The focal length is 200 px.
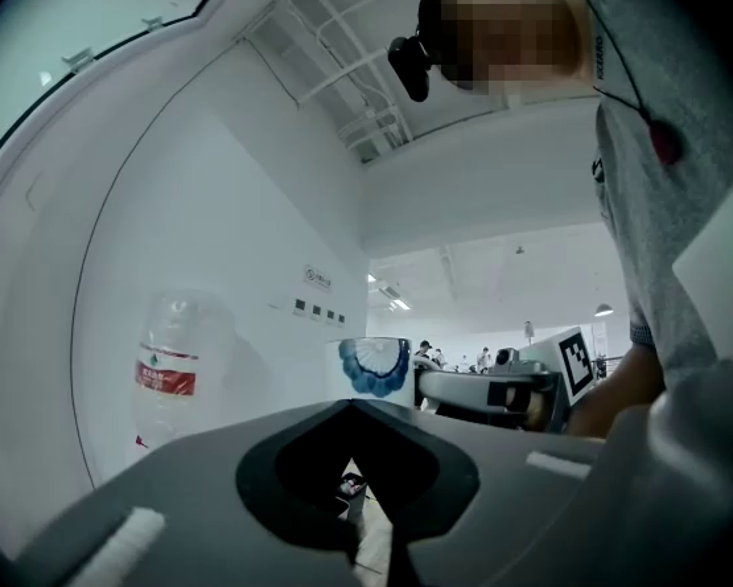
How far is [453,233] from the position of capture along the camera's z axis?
4.887 feet

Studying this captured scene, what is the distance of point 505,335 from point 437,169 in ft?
17.233

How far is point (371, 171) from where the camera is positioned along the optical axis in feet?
6.843

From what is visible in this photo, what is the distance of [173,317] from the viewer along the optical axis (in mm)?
362

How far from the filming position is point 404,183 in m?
1.824

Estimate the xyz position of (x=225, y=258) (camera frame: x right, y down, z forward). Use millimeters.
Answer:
(-584, -154, 717)

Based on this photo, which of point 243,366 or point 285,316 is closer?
point 243,366

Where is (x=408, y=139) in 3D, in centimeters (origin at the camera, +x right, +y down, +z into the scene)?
(48.0, -170.1, 190.8)

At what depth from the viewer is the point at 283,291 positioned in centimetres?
97.5

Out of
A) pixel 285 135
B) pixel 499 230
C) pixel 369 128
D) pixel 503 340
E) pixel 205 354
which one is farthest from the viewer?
pixel 503 340

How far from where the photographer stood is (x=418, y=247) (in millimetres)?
1705

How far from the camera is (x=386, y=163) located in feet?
6.632

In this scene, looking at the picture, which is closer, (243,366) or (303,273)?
(243,366)

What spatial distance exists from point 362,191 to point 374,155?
586 millimetres

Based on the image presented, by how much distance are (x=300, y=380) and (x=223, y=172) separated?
3.632 ft

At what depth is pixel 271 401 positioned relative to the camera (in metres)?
0.798

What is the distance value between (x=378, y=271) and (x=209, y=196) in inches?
148.77

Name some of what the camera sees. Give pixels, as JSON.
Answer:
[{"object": "cup", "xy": [375, 366]}]
